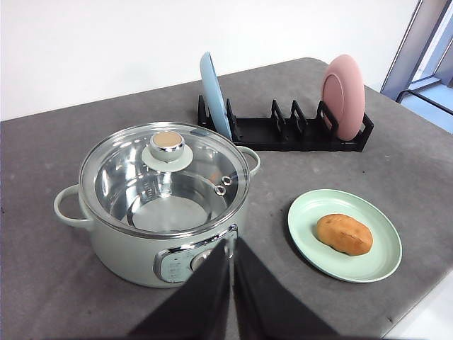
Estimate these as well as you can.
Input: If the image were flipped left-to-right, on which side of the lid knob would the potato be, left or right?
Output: Left.
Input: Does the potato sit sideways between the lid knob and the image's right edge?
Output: Yes.
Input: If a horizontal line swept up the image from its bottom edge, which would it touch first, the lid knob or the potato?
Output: The potato.
